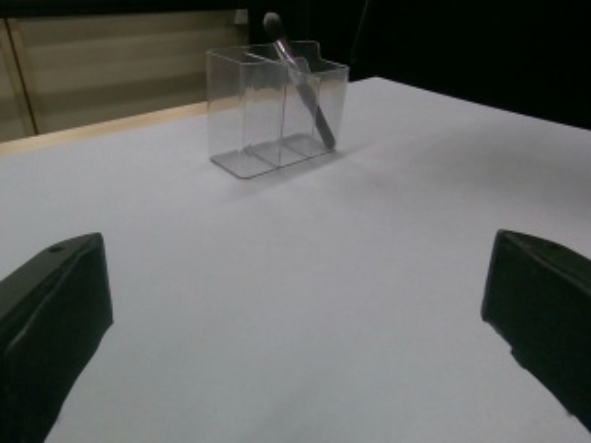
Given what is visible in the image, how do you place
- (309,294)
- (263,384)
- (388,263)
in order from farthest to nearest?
(388,263) → (309,294) → (263,384)

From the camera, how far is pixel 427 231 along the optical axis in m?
0.316

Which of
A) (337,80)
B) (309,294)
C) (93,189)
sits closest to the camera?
(309,294)

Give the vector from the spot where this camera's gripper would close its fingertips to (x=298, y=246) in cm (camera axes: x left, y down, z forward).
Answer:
(-0.3, 1.0, 16.9)

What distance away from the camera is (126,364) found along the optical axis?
18.7 cm

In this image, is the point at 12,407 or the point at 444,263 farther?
the point at 444,263

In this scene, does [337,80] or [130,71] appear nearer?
[337,80]

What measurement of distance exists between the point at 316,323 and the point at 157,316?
0.088 meters

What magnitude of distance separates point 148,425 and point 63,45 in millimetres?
1450

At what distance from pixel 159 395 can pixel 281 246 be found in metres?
0.132

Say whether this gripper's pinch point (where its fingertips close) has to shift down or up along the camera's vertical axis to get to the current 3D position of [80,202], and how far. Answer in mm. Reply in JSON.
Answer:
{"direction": "up", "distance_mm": 23}

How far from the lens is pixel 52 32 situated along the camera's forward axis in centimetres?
120.4

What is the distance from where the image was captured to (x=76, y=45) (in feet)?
4.172

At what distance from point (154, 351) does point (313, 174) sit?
9.06 inches

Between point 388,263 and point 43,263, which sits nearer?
point 43,263

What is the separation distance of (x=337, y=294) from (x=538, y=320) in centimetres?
16.9

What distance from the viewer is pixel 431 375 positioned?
204mm

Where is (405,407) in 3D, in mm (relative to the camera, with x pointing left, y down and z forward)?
(-50, 85, 188)

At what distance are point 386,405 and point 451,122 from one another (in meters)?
0.443

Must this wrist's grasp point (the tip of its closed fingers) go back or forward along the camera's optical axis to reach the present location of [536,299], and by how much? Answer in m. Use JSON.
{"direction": "back", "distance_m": 0.035}

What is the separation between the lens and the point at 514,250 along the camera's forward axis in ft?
0.273

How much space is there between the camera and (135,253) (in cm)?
25.7

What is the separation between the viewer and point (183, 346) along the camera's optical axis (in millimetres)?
201

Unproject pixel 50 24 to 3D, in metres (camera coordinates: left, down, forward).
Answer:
(0.774, -0.624, 1.191)

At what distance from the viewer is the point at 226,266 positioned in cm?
25.6

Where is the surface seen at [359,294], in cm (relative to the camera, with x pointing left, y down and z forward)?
(-3.8, 4.4, 24.8)

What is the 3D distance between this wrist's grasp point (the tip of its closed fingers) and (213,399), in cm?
10.3
